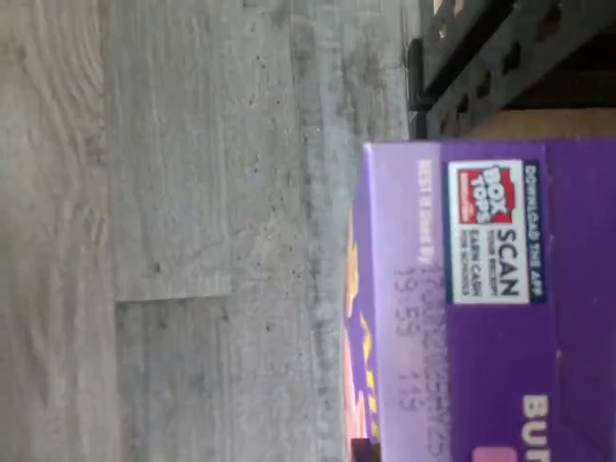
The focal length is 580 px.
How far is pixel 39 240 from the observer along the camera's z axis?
429 mm

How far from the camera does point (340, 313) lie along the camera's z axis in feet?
1.43

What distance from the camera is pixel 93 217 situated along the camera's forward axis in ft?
1.42

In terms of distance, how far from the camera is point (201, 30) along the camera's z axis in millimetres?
441

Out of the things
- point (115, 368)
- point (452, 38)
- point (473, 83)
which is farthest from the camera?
point (115, 368)

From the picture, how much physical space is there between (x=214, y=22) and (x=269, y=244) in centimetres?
17.3

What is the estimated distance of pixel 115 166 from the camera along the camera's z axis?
17.09 inches

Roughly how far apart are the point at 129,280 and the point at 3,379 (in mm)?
114

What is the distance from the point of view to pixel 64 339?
16.81 inches

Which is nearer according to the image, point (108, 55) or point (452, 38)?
point (452, 38)

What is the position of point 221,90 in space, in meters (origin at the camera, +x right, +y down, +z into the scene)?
(-0.071, -0.114, 0.440)

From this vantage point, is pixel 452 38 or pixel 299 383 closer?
pixel 452 38

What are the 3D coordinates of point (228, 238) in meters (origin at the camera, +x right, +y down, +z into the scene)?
(-0.066, -0.002, 0.435)

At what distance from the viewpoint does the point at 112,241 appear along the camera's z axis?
0.43 m

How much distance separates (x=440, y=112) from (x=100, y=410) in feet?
1.04

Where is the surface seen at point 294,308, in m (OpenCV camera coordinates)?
(-0.017, 0.050, 0.435)

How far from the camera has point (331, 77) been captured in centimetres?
44.5

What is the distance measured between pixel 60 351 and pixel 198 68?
23.3cm

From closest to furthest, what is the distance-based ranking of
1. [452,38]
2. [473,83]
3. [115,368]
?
1. [473,83]
2. [452,38]
3. [115,368]

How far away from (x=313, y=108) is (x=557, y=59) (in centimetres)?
25.7

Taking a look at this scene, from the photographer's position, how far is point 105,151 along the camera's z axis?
1.424 feet

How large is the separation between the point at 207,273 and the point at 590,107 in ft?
0.93
